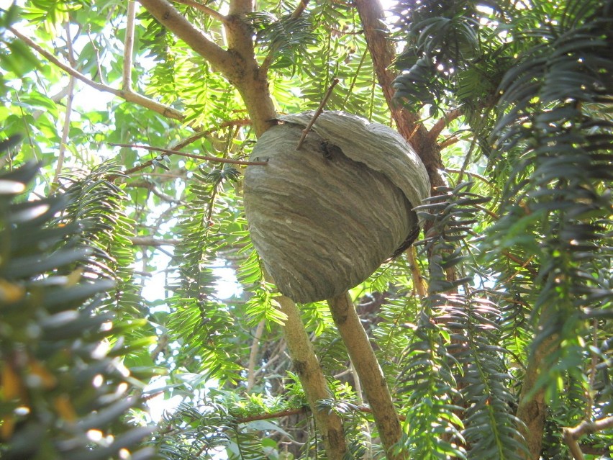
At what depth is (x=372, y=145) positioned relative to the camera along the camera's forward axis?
0.76 metres

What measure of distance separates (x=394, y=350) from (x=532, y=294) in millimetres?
467

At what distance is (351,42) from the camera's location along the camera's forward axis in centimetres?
116

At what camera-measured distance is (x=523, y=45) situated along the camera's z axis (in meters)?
0.48

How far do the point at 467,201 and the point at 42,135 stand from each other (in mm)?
1911

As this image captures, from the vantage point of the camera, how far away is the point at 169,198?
2.28 m

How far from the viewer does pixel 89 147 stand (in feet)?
7.37

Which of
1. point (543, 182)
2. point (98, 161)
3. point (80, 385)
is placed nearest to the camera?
point (80, 385)

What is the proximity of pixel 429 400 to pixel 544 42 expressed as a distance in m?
0.30

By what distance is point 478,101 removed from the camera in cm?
55

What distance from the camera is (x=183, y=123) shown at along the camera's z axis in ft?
3.32

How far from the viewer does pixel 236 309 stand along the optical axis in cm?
210

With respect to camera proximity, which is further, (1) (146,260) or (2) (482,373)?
(1) (146,260)

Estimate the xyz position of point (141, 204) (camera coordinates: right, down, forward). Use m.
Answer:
(-0.71, -0.11, 2.38)

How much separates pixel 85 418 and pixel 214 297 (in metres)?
0.60

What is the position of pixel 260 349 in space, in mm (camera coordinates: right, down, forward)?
(-198, 508, 2354)

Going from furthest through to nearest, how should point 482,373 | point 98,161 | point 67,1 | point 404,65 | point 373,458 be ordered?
point 98,161 → point 373,458 → point 67,1 → point 404,65 → point 482,373

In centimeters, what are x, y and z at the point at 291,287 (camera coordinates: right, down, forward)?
(-2, 8, 73)

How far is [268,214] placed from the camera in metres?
0.76

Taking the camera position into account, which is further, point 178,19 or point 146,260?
point 146,260

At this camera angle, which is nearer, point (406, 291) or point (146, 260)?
point (406, 291)

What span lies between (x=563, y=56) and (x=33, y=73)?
7.25 ft

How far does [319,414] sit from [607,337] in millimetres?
463
